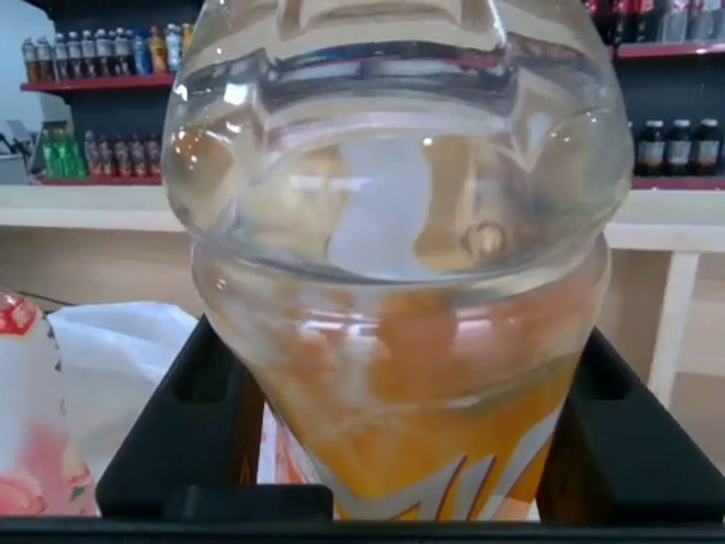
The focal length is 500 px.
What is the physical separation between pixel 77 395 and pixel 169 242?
248 millimetres

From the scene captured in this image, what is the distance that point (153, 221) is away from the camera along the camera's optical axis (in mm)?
479

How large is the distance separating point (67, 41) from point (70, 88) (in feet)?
0.544

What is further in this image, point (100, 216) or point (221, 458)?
point (100, 216)

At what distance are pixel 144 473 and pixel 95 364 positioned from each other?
373mm

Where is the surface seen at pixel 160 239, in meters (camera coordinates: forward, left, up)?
(0.594, 0.244, 0.039)

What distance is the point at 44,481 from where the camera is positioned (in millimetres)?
283

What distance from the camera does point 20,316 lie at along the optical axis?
264 millimetres

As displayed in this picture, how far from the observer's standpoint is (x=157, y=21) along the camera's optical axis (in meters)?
1.798

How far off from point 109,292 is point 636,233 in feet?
2.000

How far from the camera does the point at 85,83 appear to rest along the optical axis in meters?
1.838

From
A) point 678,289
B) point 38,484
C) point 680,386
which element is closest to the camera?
point 38,484

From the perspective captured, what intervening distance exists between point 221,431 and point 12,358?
0.244 m

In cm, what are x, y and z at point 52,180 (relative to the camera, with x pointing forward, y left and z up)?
(193.8, 123.5, 36.4)

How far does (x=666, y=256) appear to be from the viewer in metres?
0.380

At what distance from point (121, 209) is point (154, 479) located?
0.495 m

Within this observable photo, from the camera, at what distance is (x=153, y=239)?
597 millimetres

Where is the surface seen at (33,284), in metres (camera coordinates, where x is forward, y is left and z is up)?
(0.675, 0.456, -0.018)

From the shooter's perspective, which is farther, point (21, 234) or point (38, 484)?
point (21, 234)

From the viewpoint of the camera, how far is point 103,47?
1807 mm

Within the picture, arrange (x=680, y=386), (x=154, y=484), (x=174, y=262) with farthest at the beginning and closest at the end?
(x=174, y=262) > (x=680, y=386) > (x=154, y=484)

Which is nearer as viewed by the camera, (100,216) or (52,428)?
(52,428)

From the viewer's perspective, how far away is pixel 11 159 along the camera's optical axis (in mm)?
2875
